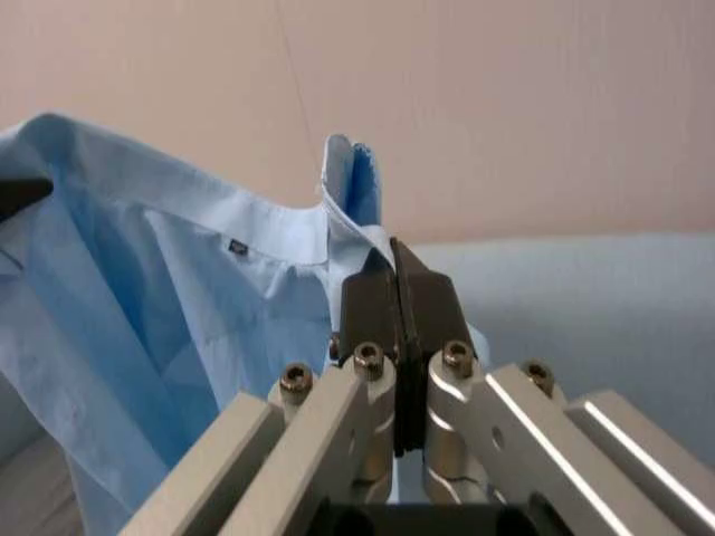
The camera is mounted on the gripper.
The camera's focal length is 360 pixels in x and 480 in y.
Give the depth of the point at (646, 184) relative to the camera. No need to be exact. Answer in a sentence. The z-distance from the camera to the point at (646, 184) is 47 cm.
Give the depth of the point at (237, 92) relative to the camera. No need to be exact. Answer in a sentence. The z-distance from the camera to the point at (237, 92) is 68 cm.
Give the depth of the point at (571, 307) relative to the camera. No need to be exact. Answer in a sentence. The z-distance from the camera to the point at (571, 307) is 44 cm.
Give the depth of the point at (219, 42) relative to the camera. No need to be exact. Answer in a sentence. The z-distance from the camera to the point at (219, 42) is 66 cm.
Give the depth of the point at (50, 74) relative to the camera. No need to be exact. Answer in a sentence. The z-distance from the camera to the point at (50, 74) is 88 cm.
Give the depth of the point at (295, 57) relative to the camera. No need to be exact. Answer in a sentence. The z-distance from the camera to the point at (295, 57) is 61 cm.
